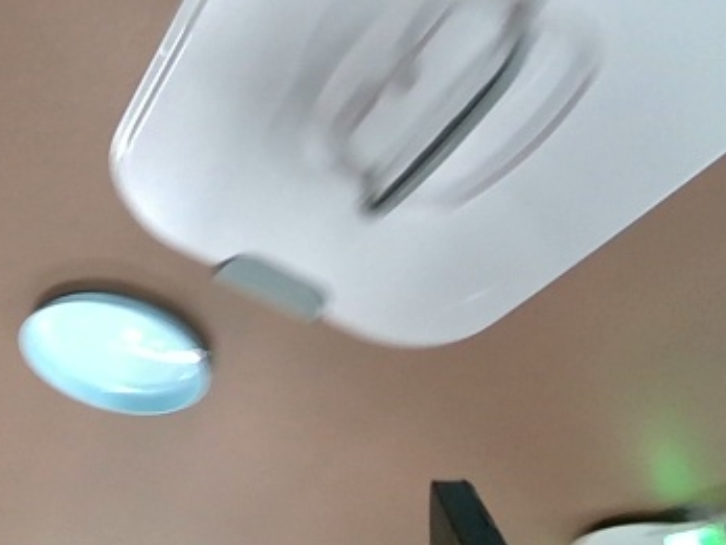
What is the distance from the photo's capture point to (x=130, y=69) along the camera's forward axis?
53.9 centimetres

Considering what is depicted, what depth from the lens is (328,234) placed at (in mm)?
427

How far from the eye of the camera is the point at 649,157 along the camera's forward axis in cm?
38.3

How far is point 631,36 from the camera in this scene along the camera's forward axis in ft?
1.105

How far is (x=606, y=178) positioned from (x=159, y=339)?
49.2 cm

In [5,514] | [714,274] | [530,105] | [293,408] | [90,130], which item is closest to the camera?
[530,105]

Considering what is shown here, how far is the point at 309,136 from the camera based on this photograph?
381 millimetres

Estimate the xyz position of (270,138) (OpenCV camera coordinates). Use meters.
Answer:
(-0.045, -0.064, 0.383)

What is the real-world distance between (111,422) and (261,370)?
22.5 cm

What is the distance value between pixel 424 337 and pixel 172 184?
0.581ft

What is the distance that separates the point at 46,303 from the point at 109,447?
268mm

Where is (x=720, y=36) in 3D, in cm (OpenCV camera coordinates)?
(14.1, -9.4, 33.5)

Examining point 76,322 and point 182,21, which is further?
point 76,322

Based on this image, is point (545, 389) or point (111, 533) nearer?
point (545, 389)

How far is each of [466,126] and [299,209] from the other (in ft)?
0.346

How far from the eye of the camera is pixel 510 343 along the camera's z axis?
73.8 cm

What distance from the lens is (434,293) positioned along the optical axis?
0.458m

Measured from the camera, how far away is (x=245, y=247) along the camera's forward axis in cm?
43.9

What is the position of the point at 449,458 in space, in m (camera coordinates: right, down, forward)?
(0.088, 0.194, 0.893)

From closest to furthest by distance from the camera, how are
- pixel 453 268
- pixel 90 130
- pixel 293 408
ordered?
pixel 453 268
pixel 90 130
pixel 293 408

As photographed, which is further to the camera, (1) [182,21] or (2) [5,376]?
(2) [5,376]

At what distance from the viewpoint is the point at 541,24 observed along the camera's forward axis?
1.096 feet

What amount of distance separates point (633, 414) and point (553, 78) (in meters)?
0.525
